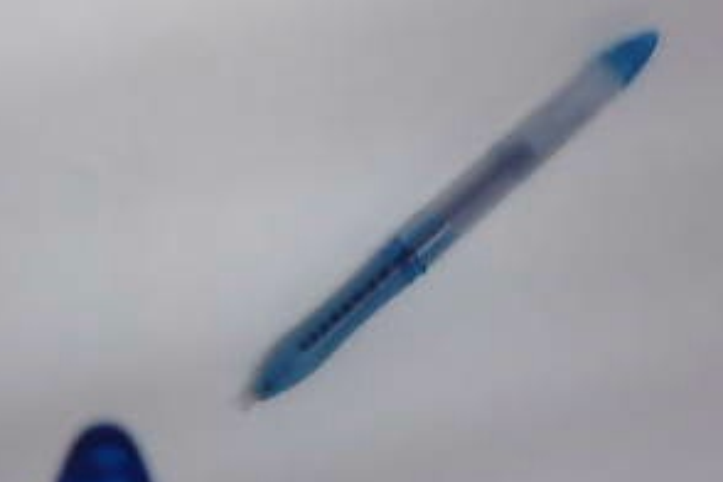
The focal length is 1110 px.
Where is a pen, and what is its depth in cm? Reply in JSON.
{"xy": [606, 75], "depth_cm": 28.2}
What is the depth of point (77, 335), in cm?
25.5
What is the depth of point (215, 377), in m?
0.260
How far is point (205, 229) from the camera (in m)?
0.262
